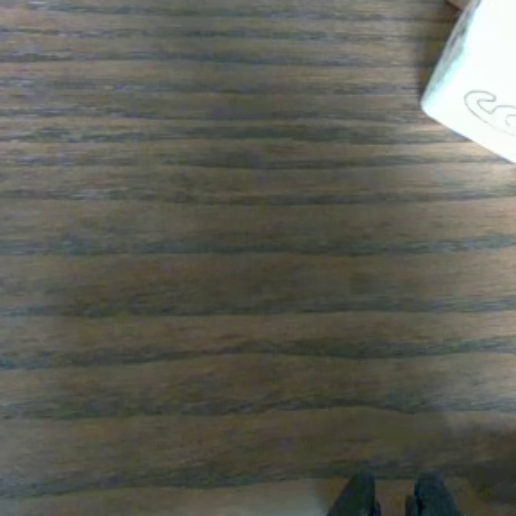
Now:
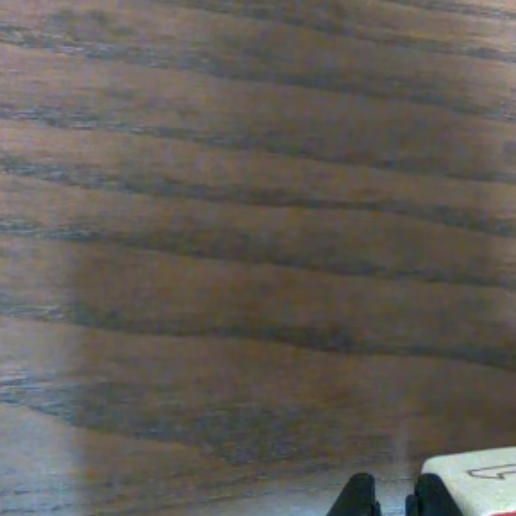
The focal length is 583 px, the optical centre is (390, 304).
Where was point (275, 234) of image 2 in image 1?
[146, 387]
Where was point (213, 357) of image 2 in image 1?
[97, 509]
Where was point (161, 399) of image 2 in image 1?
out of view
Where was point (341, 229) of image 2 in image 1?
[208, 373]
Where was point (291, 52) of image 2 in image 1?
[147, 224]
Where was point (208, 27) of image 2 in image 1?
[68, 213]
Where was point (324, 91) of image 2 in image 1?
[179, 254]
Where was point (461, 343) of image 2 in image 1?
[332, 461]
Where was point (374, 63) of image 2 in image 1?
[223, 223]
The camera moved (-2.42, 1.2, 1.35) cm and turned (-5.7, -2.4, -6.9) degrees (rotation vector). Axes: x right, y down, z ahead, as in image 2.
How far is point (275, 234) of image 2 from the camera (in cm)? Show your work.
In image 1: (146, 387)
Lens distortion: small
With the camera's turn undone = (146, 387) rotated by (5.7, 2.4, 6.9) degrees = (171, 300)
Disparity in x = 171 - 275 = -104 px
Pixels from centre = 171 - 390 = -219 px
Depth = (focal length * move right - pixels from centre * move ahead) / disparity = (583 * (-2.42) - (-219) * 1.35) / (-104) = (-1410.86 - (-295.65)) / (-104) = -1115.21 / (-104) = 10.7 cm
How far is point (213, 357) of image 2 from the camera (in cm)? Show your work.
In image 1: (97, 509)
Lens distortion: small
With the camera's turn undone = (97, 509) rotated by (5.7, 2.4, 6.9) degrees = (116, 409)
Disparity in x = 116 - 213 = -97 px
Pixels from centre = 116 - 390 = -274 px
Depth = (focal length * move right - pixels from centre * move ahead) / disparity = (583 * (-2.42) - (-274) * 1.35) / (-97) = (-1410.86 - (-369.9)) / (-97) = -1040.96 / (-97) = 10.7 cm
